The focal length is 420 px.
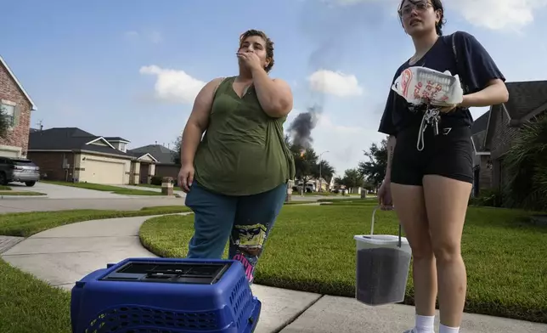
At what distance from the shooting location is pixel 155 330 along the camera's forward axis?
1.22 m

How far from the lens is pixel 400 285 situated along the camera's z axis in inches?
88.2

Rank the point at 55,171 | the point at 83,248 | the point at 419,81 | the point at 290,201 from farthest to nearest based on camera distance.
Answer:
the point at 55,171 > the point at 290,201 > the point at 83,248 > the point at 419,81

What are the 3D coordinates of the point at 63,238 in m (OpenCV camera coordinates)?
(-2.63, 0.90, 5.29)

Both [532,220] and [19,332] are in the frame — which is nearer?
[19,332]

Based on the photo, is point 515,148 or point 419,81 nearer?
point 419,81

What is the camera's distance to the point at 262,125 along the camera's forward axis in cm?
196

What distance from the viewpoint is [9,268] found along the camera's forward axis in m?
3.39

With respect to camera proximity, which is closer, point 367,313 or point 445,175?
point 445,175

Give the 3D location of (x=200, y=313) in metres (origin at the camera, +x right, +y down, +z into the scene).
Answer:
(-0.20, 0.41, 1.19)

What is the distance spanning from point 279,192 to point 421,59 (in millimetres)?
898

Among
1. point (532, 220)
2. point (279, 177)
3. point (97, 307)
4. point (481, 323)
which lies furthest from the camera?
point (532, 220)

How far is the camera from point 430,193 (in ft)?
5.76

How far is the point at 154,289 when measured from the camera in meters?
1.21

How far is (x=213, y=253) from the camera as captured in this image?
6.39 feet

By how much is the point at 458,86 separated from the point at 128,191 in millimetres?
23774

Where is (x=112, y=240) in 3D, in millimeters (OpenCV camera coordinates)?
(-1981, 915, 5199)

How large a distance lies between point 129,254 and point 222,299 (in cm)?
335

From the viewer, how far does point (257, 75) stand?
1.91 meters

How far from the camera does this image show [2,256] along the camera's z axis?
410cm

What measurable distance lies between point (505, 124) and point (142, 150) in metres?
48.4

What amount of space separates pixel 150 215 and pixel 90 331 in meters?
8.79

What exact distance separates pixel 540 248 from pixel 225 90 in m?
4.43
